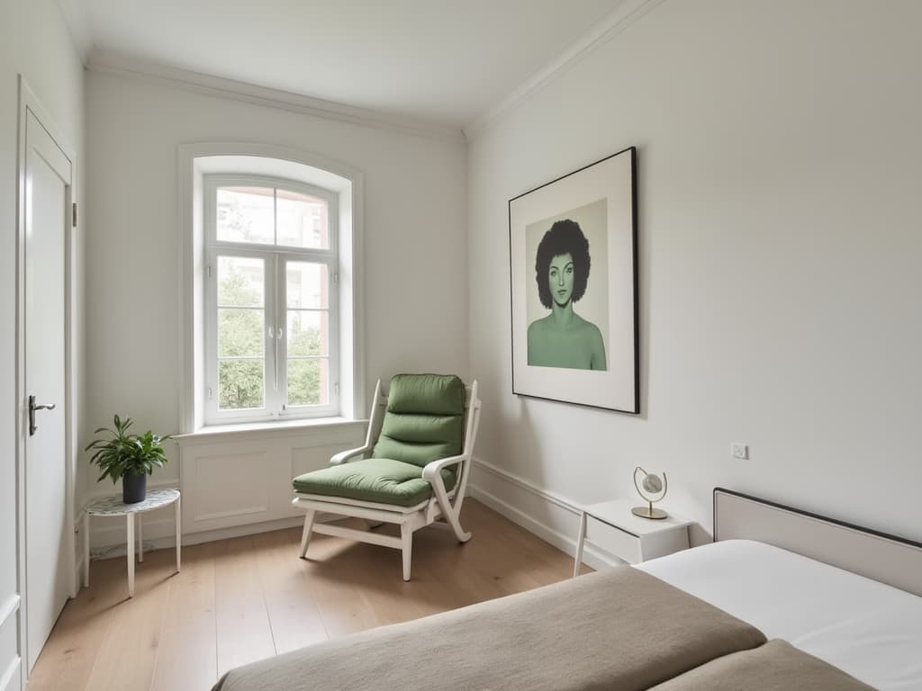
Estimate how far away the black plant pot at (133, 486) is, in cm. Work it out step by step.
Opposite edges: (134, 472), (134, 504)
True size ~ 16.2 cm
Size in pixels = 504 - 472 = 32 px
Focal length ~ 510 px
Distance from the camera = focal length * true size / size in pixels = 510 * 16.2 / 32 = 258.2 cm
